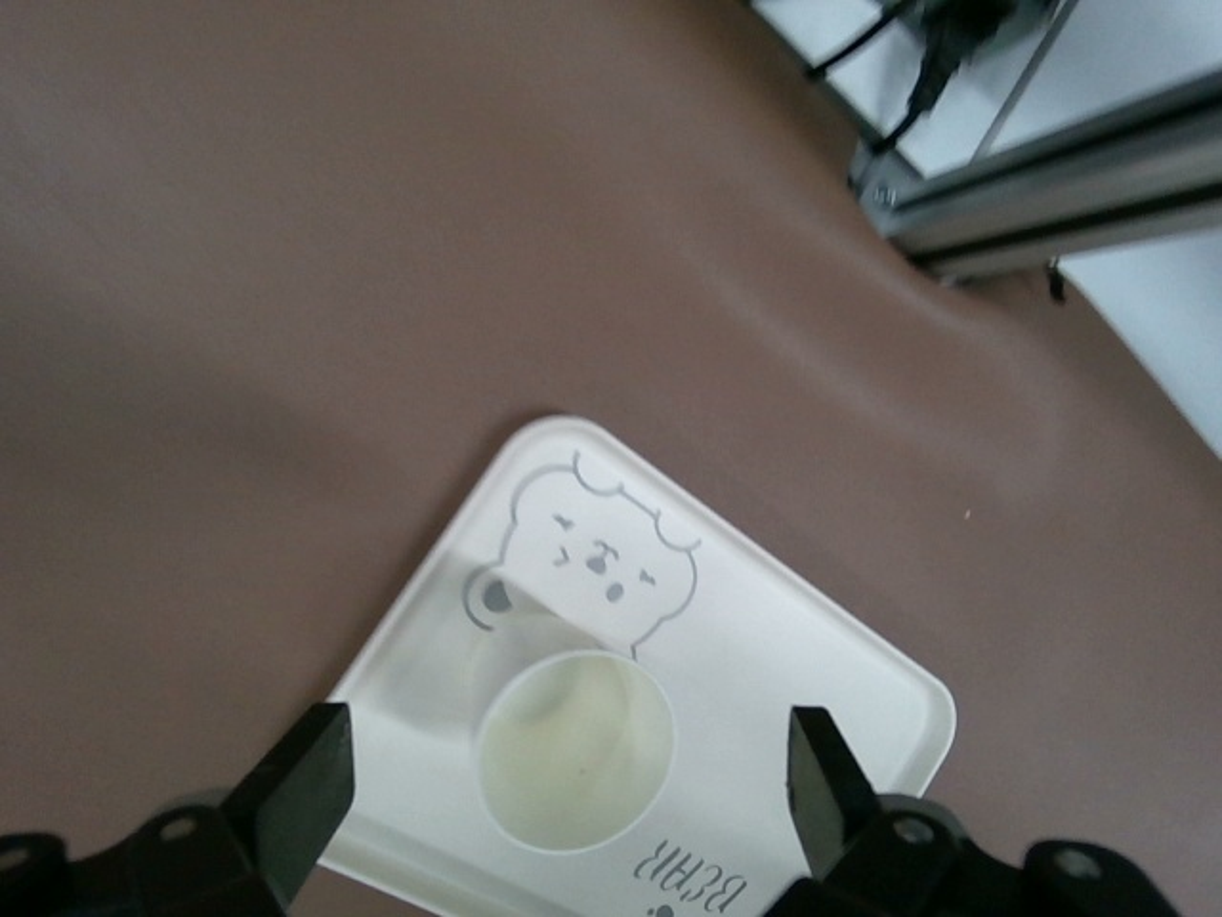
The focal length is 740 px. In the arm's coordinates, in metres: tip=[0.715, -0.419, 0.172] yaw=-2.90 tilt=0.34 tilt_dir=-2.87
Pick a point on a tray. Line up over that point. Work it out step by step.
Tray: pixel (575, 530)
Going straight down, the gripper lands at: (463, 581)
Offset right in the image ≈ 0.051 m
Offset up in the image ≈ 0.020 m
Image right, in the arm's axes = (cos(yaw), sin(yaw)) = (cos(-2.90), sin(-2.90)) = (-0.971, -0.239)
Image up, in the arm's axes = (-sin(yaw), cos(yaw)) = (0.239, -0.971)
Move = offset right * image right + offset up * image up = 0.051 * (-0.971, -0.239) + 0.020 * (0.239, -0.971) = (-0.045, -0.032) m
Goal = tip + move = (0.715, -0.419) + (-0.045, -0.032) = (0.670, -0.451) m
Distance to move = sqrt((-0.045)^2 + (-0.032)^2) = 0.055 m
Lined up before moving (within 0.02 m)? 0.055 >= 0.02, so no
